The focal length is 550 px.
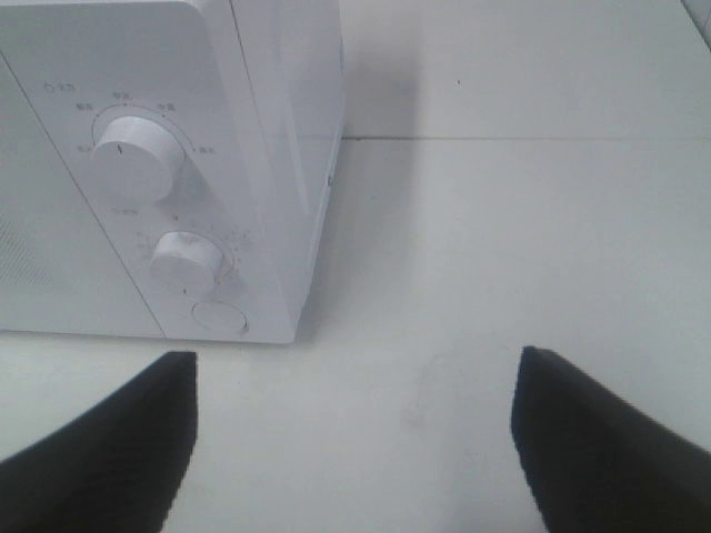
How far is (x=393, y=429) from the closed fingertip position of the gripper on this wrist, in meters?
0.25

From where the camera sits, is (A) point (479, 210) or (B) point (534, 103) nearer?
(A) point (479, 210)

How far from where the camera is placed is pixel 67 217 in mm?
307

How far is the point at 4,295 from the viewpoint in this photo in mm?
373

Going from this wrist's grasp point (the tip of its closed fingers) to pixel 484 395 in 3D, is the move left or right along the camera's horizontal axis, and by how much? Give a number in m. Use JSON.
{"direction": "right", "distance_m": 0.084}

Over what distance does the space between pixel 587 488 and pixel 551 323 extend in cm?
32.4

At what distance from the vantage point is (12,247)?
0.33 meters

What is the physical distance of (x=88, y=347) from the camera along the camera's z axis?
411 mm

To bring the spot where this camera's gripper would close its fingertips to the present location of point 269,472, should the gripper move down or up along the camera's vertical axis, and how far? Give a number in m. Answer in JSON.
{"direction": "down", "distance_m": 0.107}

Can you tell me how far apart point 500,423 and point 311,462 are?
0.12 meters

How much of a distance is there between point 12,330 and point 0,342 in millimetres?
12

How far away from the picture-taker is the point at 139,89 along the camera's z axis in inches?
9.48

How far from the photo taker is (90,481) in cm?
7.4

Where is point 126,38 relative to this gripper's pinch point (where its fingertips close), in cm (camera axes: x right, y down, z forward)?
(-9.2, -11.4, 10.4)

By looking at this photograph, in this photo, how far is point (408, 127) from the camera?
1.826 feet

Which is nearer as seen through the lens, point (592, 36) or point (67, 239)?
point (67, 239)

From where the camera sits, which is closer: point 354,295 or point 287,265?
point 287,265

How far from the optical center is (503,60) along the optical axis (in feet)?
2.04

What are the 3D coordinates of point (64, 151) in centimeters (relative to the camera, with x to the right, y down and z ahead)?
(-14.1, -4.5, 27.1)

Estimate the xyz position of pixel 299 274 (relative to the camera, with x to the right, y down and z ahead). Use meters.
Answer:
(-0.038, 0.020, 0.383)

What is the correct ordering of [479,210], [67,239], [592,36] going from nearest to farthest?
[67,239] → [479,210] → [592,36]

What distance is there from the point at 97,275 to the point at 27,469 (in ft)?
0.97

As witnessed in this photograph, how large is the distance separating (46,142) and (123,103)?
5.3 centimetres

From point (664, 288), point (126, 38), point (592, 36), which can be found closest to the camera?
point (126, 38)

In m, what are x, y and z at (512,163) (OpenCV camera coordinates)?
(0.145, -0.075, 0.511)

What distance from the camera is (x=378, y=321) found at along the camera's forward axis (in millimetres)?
407
